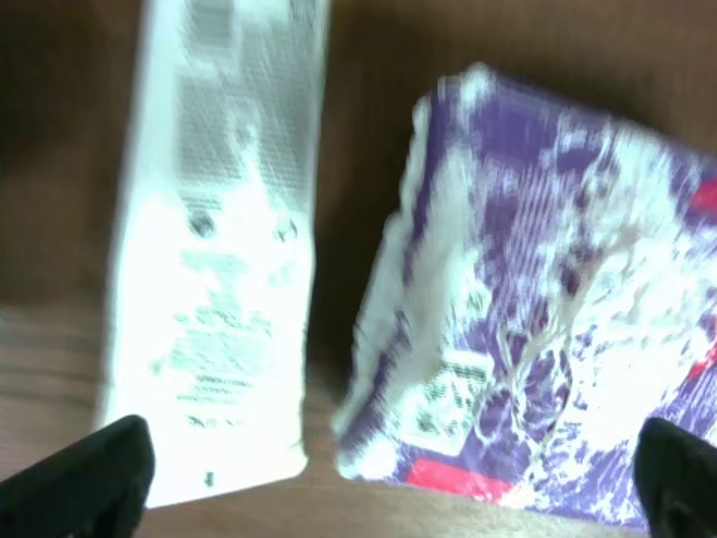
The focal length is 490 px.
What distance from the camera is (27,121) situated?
172 millimetres

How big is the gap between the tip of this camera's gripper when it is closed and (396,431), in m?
0.05

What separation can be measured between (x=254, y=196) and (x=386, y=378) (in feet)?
0.22

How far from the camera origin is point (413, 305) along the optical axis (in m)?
0.14

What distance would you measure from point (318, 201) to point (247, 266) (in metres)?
0.05

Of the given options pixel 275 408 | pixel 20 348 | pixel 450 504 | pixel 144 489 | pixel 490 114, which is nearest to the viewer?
pixel 144 489

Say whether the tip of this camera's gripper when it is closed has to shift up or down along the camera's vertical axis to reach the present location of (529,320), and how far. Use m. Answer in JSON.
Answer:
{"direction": "up", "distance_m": 0.020}

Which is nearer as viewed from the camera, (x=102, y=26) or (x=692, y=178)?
(x=692, y=178)

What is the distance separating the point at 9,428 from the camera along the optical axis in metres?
0.18

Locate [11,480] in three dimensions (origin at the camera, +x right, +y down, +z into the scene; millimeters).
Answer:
(-49, 30, 71)

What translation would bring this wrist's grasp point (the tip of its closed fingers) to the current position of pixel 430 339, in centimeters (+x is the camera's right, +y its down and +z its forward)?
(1.5, -1.5, 4.0)

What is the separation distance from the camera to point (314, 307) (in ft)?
0.62

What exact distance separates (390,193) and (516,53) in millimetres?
73

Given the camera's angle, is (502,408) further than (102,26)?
No

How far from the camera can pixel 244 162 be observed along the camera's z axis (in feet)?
0.46

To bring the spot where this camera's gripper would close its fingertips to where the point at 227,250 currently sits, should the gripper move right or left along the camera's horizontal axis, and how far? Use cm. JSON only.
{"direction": "left", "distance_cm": 4.4}

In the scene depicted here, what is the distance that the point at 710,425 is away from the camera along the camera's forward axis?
0.474 ft

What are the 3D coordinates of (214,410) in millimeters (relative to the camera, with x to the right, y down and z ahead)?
(-45, 44, 155)

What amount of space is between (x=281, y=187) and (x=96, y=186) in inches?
3.16

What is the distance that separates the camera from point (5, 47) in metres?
0.17

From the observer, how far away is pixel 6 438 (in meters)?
0.18

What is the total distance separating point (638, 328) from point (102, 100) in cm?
19.0

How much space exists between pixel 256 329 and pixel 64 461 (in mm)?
75

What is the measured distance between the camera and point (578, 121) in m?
0.13

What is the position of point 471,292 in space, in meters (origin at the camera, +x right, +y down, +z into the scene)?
(0.031, 0.006, 0.130)

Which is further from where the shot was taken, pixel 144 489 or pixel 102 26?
pixel 102 26

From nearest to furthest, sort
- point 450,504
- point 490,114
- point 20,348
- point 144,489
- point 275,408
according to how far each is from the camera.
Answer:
point 144,489 < point 490,114 < point 275,408 < point 20,348 < point 450,504
